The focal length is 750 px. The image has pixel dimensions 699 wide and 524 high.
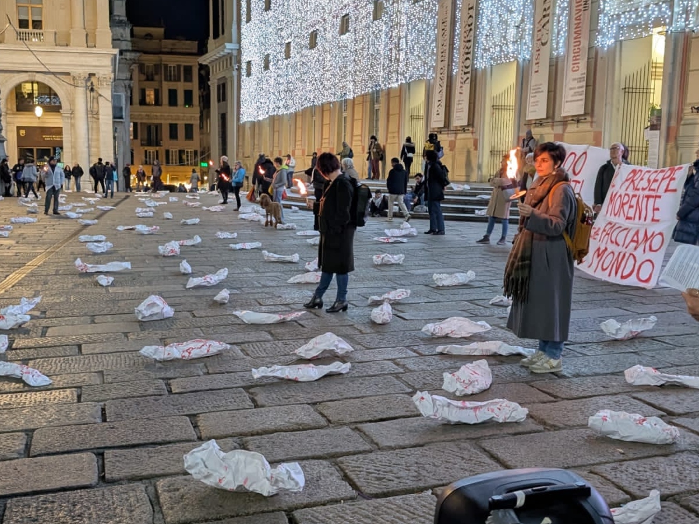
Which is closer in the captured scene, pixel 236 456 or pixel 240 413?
pixel 236 456

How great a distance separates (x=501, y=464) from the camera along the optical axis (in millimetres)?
3587

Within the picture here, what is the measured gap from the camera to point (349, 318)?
23.4 feet

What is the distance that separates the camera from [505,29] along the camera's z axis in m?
21.6

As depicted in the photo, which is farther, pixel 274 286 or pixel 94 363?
pixel 274 286

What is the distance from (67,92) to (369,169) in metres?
20.1

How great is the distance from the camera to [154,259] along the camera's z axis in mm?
11214

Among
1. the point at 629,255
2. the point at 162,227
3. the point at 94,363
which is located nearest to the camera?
the point at 94,363

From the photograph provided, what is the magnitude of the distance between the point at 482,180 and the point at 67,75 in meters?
26.8

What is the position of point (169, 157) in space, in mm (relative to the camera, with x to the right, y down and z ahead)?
(-17991, -10459, 76009)

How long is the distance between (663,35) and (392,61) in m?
13.1

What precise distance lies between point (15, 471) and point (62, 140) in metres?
42.1

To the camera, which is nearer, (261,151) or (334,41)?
(334,41)

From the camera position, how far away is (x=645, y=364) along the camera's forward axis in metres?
5.40

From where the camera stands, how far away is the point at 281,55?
43.2 m

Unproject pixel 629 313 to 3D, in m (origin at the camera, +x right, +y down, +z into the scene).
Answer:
(2.76, 0.51, 7.27)

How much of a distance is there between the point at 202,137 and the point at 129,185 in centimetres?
3232

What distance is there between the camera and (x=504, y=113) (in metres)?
23.0

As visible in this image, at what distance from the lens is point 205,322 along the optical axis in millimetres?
6856

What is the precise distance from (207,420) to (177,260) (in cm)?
714

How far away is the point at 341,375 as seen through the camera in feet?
16.9

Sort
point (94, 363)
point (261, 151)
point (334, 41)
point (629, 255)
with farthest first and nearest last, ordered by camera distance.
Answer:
point (261, 151) > point (334, 41) > point (629, 255) > point (94, 363)

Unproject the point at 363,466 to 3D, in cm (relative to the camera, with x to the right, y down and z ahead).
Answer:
(7, 97, 357)
